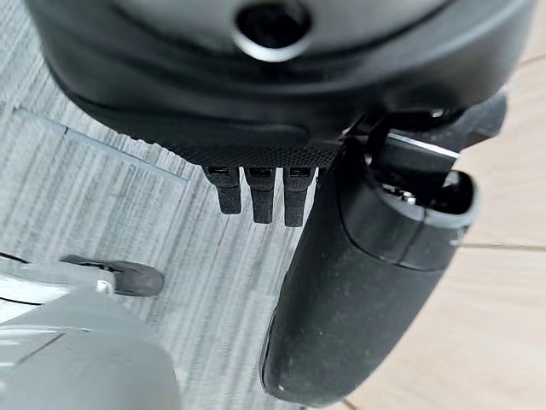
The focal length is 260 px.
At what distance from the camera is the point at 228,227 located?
0.64 m

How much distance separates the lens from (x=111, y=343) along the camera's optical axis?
205mm

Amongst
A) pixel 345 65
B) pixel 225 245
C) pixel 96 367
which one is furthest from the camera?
pixel 225 245

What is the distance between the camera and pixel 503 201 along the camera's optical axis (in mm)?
488

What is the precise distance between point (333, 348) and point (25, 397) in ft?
0.56

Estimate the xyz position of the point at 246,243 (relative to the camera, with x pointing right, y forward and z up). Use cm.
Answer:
(-10.1, 66.6, -7.2)

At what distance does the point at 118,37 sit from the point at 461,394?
0.63 metres

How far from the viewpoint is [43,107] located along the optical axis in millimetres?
485

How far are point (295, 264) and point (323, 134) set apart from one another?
34mm

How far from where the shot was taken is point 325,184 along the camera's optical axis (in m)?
0.06

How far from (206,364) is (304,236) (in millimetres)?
685

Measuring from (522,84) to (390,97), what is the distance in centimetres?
70.6

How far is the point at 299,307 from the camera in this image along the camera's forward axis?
0.220 ft

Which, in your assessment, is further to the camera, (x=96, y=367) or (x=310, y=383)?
(x=96, y=367)

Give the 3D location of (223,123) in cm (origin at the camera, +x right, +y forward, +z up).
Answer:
(-1.4, 5.7, 2.0)

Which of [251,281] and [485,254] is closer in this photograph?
[485,254]

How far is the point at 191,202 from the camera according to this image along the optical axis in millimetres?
606

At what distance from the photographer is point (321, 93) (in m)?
0.05

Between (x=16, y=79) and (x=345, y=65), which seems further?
(x=16, y=79)

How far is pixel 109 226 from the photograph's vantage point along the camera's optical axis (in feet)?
1.75

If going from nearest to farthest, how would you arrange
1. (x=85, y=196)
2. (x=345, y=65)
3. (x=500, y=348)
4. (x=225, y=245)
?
1. (x=345, y=65)
2. (x=500, y=348)
3. (x=85, y=196)
4. (x=225, y=245)

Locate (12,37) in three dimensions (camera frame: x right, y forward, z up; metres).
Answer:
(-0.509, 0.461, 0.331)

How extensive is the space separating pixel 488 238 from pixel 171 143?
1.947 ft
